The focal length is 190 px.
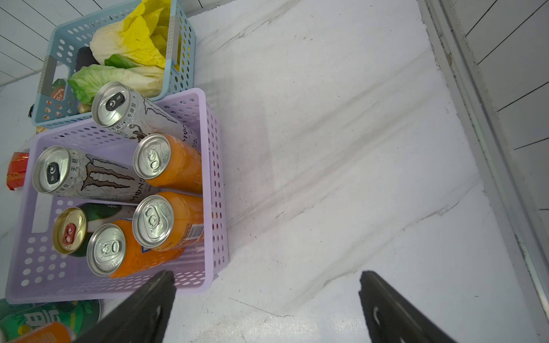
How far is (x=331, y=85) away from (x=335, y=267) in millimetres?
263

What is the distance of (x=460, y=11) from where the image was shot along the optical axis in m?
0.33

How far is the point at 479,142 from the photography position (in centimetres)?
27.4

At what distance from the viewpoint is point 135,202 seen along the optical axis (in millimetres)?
314

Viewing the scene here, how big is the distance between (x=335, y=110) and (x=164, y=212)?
280mm

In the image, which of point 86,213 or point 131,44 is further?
point 131,44

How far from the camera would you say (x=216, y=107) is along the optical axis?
36.1cm

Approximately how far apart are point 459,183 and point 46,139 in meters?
0.67

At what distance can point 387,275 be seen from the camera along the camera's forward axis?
0.847ft

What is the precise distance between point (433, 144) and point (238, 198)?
0.970 feet

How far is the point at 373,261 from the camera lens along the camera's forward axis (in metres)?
0.26

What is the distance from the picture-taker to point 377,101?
0.31 meters

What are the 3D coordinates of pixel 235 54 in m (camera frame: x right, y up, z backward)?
(-0.078, 0.214, -0.378)

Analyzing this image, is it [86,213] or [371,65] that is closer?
[86,213]

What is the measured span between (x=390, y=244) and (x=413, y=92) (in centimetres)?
21.3

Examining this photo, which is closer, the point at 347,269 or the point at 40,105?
the point at 347,269

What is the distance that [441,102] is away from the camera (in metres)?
0.29

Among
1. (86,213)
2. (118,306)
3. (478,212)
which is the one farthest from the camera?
(478,212)

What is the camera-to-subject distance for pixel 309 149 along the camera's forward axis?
1.022ft

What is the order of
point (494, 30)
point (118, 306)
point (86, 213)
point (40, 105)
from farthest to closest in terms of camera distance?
point (40, 105), point (494, 30), point (86, 213), point (118, 306)

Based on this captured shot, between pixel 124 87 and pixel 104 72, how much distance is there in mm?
164

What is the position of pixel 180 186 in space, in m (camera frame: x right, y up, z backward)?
(-0.127, -0.018, -0.254)

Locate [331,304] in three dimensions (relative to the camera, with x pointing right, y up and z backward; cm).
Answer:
(7.6, -16.7, -26.3)
